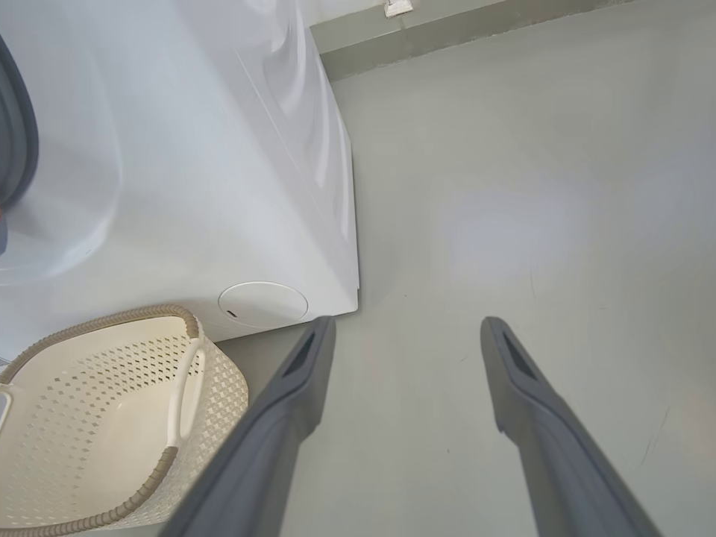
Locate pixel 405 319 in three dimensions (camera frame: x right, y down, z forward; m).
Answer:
(0.067, 0.071, 0.500)

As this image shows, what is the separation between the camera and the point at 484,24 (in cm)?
85.1

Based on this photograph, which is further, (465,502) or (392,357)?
(392,357)

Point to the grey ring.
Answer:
(23, 135)

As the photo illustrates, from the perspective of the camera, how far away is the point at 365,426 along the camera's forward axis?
43.0 centimetres

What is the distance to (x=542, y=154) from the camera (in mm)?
600

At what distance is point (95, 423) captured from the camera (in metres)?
0.55

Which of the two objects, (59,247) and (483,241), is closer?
(59,247)

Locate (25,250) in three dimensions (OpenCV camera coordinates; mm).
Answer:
(-351, -19, 410)

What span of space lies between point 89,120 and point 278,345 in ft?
1.15

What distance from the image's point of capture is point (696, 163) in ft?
1.59

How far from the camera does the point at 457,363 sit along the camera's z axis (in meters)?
0.44

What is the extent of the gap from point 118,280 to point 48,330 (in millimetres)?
169

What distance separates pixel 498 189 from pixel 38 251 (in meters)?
0.61

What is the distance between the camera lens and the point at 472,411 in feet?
1.31

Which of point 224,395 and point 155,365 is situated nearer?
point 224,395

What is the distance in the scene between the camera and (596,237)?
0.47 metres

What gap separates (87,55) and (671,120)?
0.77 metres
